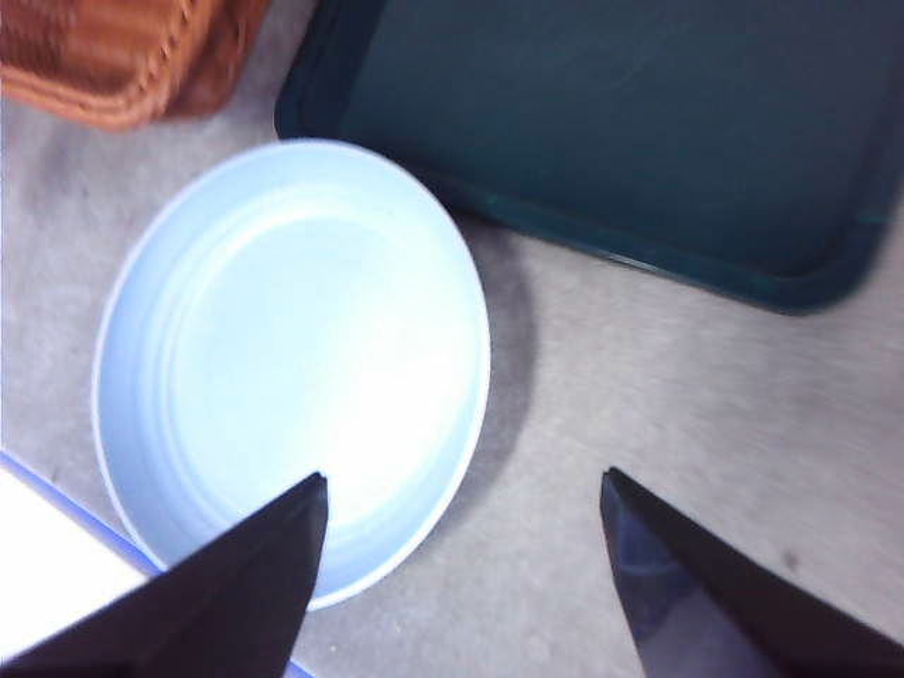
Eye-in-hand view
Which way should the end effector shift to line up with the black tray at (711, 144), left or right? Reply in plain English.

From the hand's current position, the black tray is to the right.

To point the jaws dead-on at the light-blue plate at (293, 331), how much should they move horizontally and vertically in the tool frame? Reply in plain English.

To center the light-blue plate at (293, 331) on the tool axis, the gripper moves 8.0 cm left and 3.3 cm down.

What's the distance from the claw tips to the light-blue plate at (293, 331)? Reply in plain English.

The light-blue plate is located 19.5 cm from the end effector's fingertips.

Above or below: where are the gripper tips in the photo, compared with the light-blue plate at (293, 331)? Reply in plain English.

In the photo, the gripper tips are below the light-blue plate at (293, 331).

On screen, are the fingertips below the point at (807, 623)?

No.

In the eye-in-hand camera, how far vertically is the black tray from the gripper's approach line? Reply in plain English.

In the wrist camera image, the vertical offset of the black tray from the gripper's pointing line is 5.3 cm up.

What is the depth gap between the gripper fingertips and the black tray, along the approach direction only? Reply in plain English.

Measured along the approach axis, the fingertips are short of the black tray by 14.6 cm.

